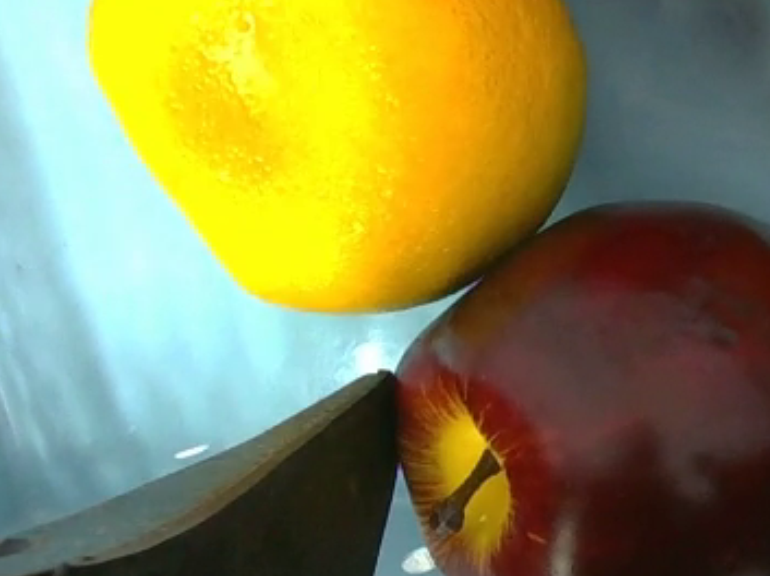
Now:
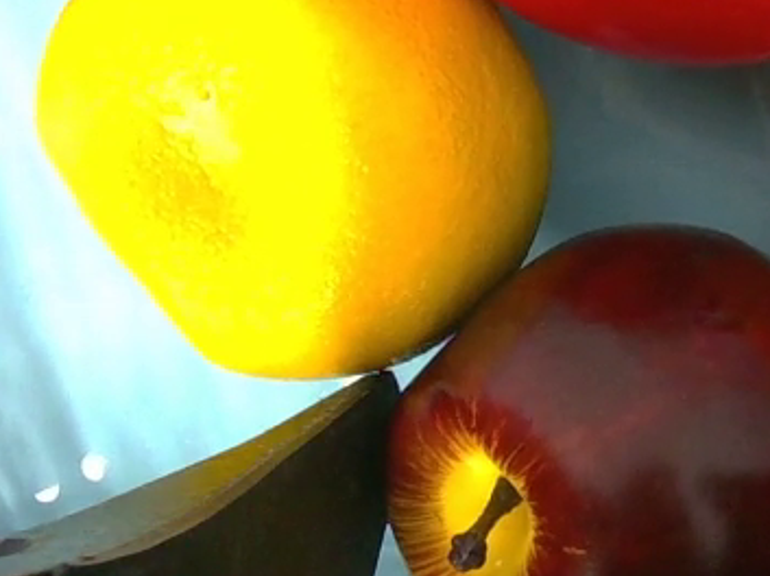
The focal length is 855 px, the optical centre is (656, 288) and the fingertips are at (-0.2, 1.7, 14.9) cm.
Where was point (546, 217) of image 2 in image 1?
[579, 163]
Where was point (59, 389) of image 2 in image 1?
[93, 341]
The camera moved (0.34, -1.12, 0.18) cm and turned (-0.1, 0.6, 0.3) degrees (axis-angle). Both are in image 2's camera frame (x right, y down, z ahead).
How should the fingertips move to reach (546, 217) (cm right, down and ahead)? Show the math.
Same point in image 1: (579, 163)
Lens distortion: small
Without the rotation = (579, 163) rotated by (0.1, -0.6, -0.3) degrees = (569, 162)
Parallax in y = 162 - 217 = -55 px
Pixels from centre = 162 - 288 = -126 px
Depth = (focal length * move down - pixels from centre * move ahead) / parallax = (855 * (-1.12) - (-126) * 0.18) / (-55) = (-957.6 - (-22.68)) / (-55) = -934.92 / (-55) = 17.0 cm
Right of the camera = (x - centre x) * depth / focal length = (546 - 656) * 17.0 / 855 = -2.2 cm
Down from the camera = (y - centre y) * depth / focal length = (217 - 288) * 17.0 / 855 = -1.4 cm
From the fingertips = (right, down, depth) - fingertips = (-2.2, -1.4, 17.0) - (-0.2, 1.7, 14.9) = (-2.0, -3.1, 2.1) cm
Would closing now pinch that exact spot? no
